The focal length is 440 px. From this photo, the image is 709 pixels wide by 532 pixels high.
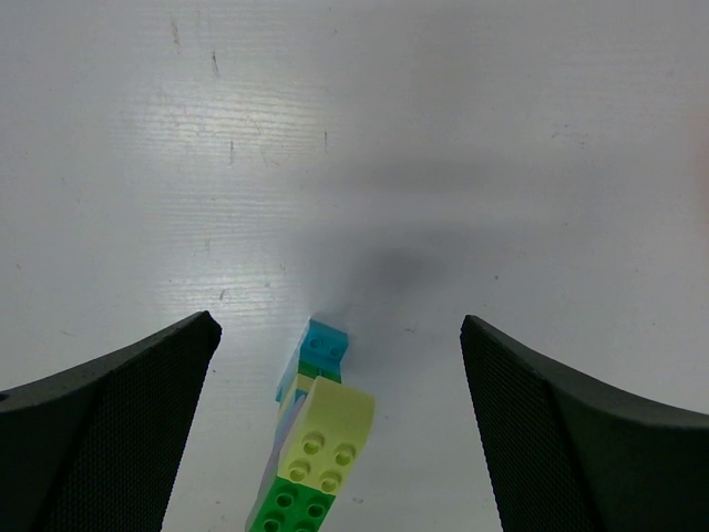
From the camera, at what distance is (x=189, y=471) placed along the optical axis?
35.0 centimetres

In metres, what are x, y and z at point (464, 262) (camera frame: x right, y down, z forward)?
(0.083, -0.005, 0.320)

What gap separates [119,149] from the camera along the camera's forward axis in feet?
0.94

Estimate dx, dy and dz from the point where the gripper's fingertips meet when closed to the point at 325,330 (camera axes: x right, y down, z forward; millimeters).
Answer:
(-14, 27, 166)

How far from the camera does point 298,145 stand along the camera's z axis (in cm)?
29.2

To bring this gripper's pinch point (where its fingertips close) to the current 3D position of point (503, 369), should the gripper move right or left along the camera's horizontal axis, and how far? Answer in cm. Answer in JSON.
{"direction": "right", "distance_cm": 4.4}

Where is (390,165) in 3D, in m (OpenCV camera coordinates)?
(0.026, -0.071, 0.299)

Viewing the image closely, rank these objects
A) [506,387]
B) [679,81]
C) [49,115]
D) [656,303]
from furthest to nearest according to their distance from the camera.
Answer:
[656,303]
[679,81]
[49,115]
[506,387]

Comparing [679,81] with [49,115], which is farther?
[679,81]

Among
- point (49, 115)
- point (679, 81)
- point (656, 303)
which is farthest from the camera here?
point (656, 303)

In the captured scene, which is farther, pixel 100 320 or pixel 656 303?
pixel 656 303

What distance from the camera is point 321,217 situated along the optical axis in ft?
1.00

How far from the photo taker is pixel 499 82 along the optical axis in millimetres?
291

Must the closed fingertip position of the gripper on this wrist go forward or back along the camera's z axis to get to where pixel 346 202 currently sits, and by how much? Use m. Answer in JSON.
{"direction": "forward", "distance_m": 0.155}

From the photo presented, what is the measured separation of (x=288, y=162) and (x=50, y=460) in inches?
9.78

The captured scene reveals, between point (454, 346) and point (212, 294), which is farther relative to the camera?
point (454, 346)

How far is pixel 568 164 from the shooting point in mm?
308

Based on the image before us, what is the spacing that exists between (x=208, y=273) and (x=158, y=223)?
4.8 cm

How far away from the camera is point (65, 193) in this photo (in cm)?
29.0

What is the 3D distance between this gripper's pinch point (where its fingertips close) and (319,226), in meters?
0.17

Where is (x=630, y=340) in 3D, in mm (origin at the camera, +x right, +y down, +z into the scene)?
(225, 58, 347)

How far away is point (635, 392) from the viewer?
1.178ft

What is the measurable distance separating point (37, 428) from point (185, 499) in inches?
13.71

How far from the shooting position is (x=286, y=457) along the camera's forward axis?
0.20m

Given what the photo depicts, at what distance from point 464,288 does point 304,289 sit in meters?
0.12

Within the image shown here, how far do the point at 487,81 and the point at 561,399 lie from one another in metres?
0.26

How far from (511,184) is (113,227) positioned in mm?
281
